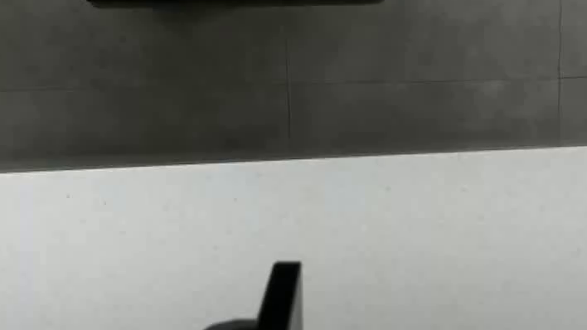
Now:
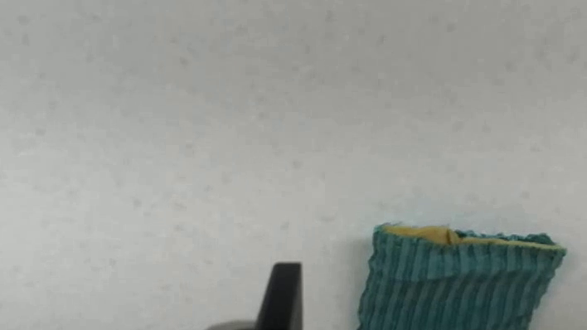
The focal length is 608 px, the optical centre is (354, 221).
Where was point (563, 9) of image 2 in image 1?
[517, 266]
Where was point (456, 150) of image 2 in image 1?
out of view
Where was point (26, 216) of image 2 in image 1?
out of view
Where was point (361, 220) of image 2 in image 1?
out of view
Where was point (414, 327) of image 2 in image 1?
out of view
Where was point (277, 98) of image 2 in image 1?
[359, 302]
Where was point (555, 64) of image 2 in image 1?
[512, 294]
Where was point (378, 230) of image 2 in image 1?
out of view
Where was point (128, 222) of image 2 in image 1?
out of view
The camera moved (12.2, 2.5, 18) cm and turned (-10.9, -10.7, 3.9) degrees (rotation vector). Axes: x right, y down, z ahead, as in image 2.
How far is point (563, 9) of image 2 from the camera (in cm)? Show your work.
In image 1: (517, 266)
Lens distortion: small
Corrected for the turn = (517, 266) rotated by (10.9, 10.7, -3.9) degrees = (647, 132)
Disparity in y = 132 − 9 = 123 px
Pixels from centre = 132 − 221 = -89 px
Depth = (focal length × move down − pixels from centre × move ahead) ÷ disparity = (608 × 2.5 − (-89) × 18) ÷ 123 = (1520 − (-1602)) ÷ 123 = 3122 ÷ 123 = 25.4 cm
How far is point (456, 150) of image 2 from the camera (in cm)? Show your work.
In image 1: out of view, so can't triangulate
Estimated depth ≈ 26.8 cm
